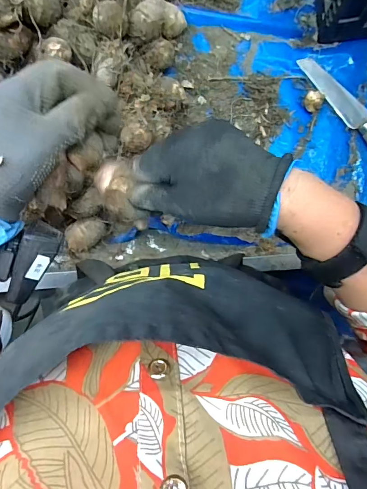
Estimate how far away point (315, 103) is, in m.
0.43
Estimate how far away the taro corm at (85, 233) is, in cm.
43.1
